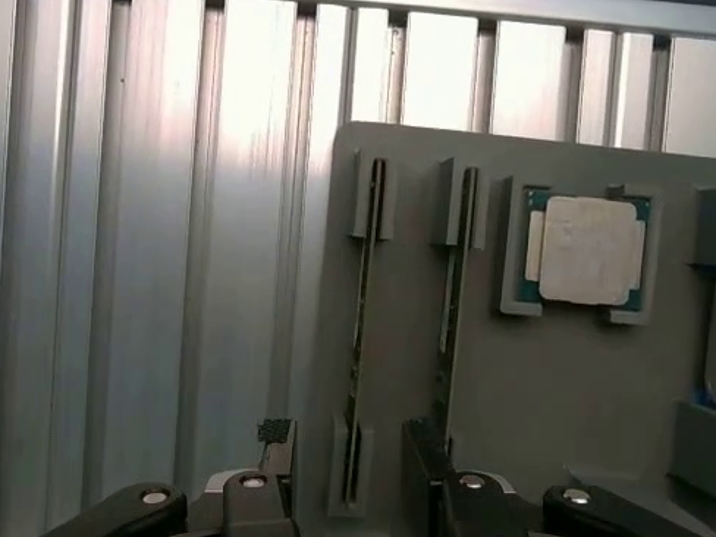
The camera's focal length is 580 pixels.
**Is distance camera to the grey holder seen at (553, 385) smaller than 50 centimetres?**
Yes.

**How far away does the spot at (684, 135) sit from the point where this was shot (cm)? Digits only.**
26.8

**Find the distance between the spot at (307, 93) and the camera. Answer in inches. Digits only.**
10.0

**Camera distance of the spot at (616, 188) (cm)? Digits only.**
25.1

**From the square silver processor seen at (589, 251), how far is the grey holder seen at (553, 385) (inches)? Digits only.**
2.4

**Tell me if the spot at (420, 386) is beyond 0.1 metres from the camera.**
Yes.

